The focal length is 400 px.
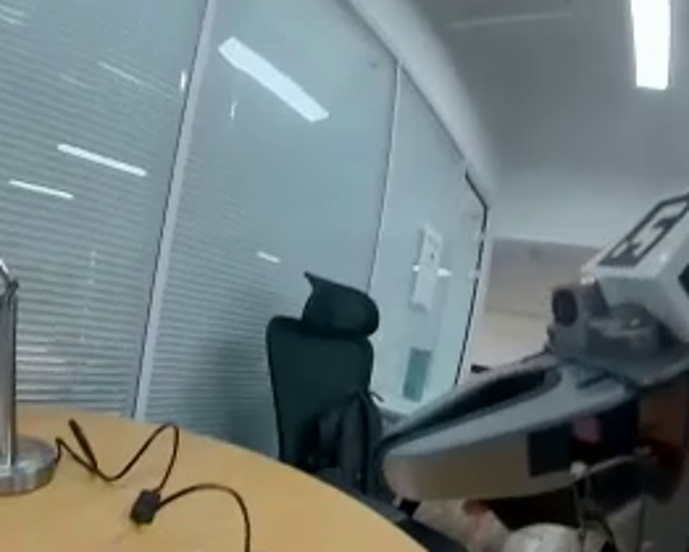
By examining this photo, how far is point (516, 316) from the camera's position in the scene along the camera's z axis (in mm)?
4505

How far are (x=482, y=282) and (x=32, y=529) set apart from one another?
3716 millimetres

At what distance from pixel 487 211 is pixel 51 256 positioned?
3.597 meters

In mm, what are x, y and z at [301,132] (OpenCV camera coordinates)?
(-130, -493, 1392)

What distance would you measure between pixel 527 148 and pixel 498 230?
836 millimetres

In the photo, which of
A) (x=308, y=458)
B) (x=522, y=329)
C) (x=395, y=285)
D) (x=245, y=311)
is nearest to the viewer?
(x=308, y=458)

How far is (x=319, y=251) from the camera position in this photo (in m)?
1.505

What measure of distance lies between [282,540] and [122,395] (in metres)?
0.658

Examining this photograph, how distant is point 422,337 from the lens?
2540 mm

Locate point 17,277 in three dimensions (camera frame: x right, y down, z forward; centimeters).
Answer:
(-63.7, -3.2, 62.1)

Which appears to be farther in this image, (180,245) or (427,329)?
(427,329)

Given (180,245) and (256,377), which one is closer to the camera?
(180,245)

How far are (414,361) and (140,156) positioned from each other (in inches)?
60.79

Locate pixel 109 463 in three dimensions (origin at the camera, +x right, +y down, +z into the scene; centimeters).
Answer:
(-32.3, 26.2, 44.6)

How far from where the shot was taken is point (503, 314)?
4.585 meters

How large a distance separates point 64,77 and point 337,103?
105.8 centimetres

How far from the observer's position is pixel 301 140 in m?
1.394

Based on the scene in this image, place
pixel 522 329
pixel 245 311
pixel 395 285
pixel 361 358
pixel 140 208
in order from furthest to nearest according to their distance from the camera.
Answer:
pixel 522 329, pixel 395 285, pixel 361 358, pixel 245 311, pixel 140 208

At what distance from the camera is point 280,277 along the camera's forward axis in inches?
52.10

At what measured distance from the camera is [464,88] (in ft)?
9.775

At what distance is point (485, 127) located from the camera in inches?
136.09

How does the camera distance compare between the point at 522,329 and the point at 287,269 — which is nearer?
the point at 287,269

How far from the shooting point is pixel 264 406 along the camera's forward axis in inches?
50.53
